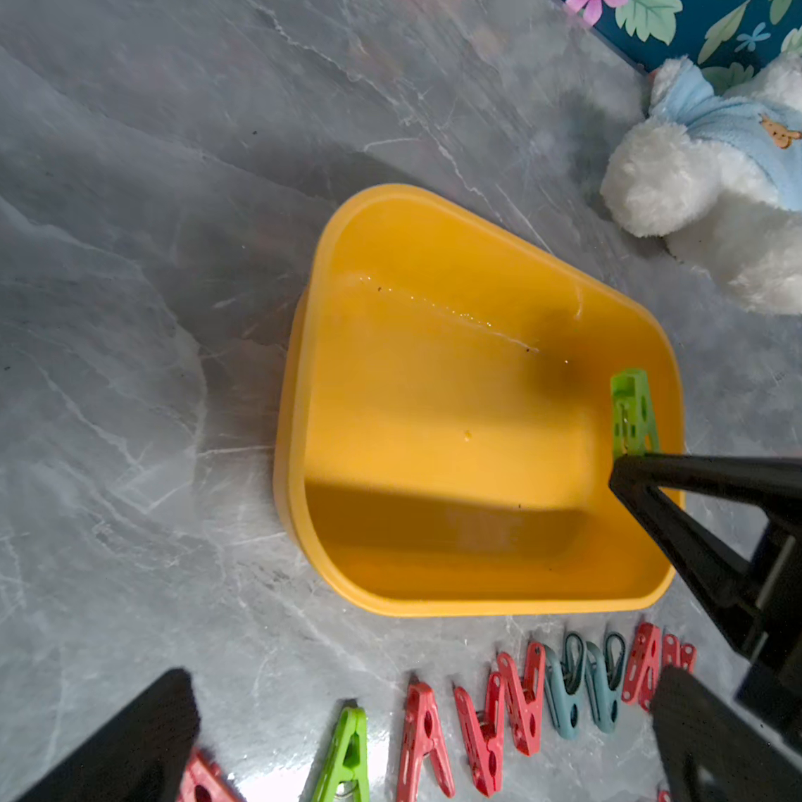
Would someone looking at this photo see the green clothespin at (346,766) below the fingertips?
Yes.

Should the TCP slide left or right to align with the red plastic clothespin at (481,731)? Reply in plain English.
In this image, the red plastic clothespin at (481,731) sits on the gripper's right.

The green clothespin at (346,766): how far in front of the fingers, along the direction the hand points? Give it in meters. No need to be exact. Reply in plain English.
Looking down the gripper's axis, the fingertips are behind the green clothespin at (346,766) by 0.07 meters.

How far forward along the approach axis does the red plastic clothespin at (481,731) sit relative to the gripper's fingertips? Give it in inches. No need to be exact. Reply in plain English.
The approach-axis offset between the TCP and the red plastic clothespin at (481,731) is 4 inches.

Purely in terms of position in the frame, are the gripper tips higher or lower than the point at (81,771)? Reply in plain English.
In the frame, the gripper tips appear higher than the point at (81,771).

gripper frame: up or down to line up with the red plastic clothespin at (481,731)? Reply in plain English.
In the gripper's frame, the vertical direction toward the red plastic clothespin at (481,731) is down.

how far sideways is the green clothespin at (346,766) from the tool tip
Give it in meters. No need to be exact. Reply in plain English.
The lateral shift required before the jaws line up with the green clothespin at (346,766) is 0.04 meters to the left.

